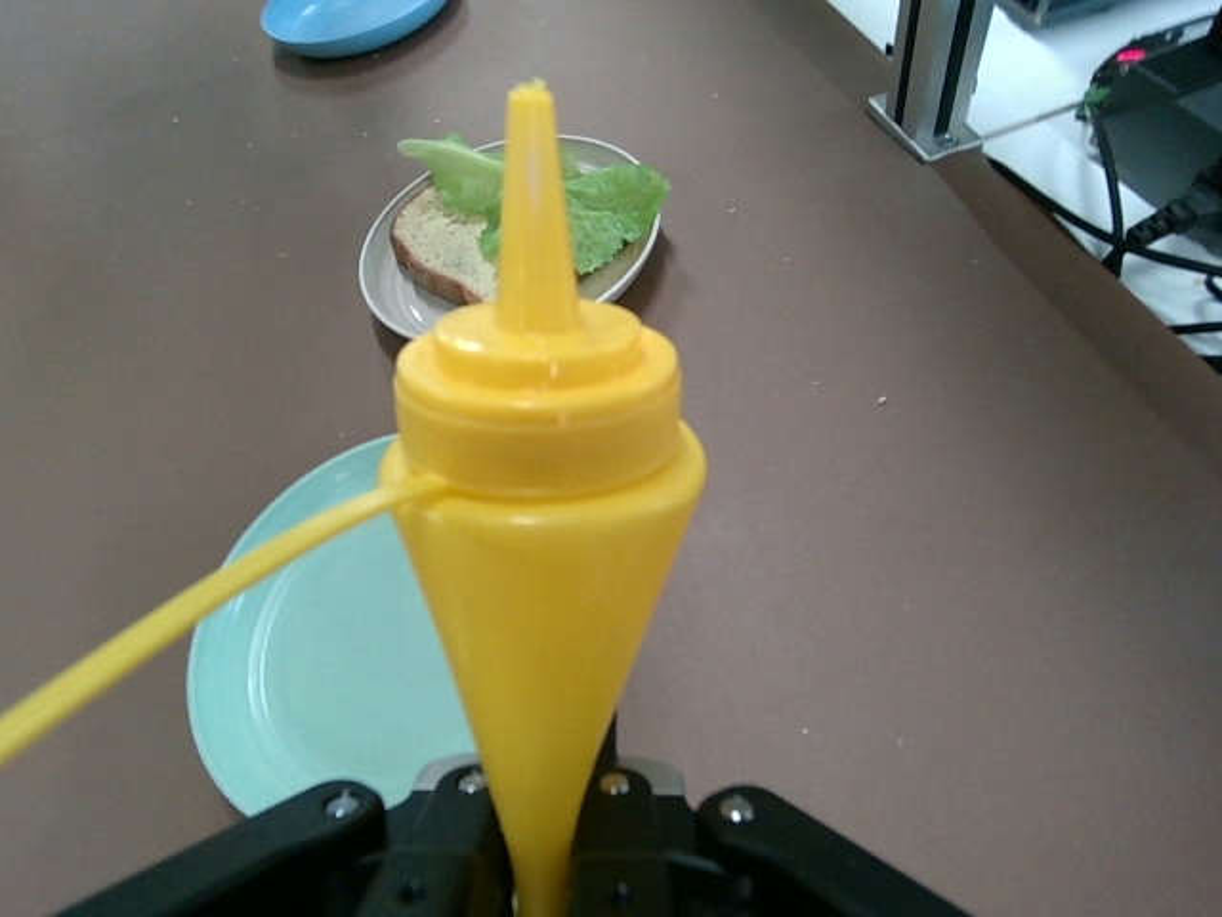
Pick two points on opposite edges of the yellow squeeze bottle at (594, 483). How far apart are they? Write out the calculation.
Real size ~ 4.3 cm
Opposite edges: (406, 543), (699, 451)
Size in the image = sqrt((699 - 406)**2 + (543 - 451)**2) = 307 px
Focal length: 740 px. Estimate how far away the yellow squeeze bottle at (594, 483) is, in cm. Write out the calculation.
Depth = focal length * real size / size in the image = 740 * 4.3 / 307 = 10.4 cm
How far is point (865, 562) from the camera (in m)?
0.333
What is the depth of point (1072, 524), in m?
0.326
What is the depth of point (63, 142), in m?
0.706
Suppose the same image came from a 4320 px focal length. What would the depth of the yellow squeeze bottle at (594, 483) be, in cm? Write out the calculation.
Depth = focal length * real size / size in the image = 4320 * 4.3 / 307 = 60.5 cm
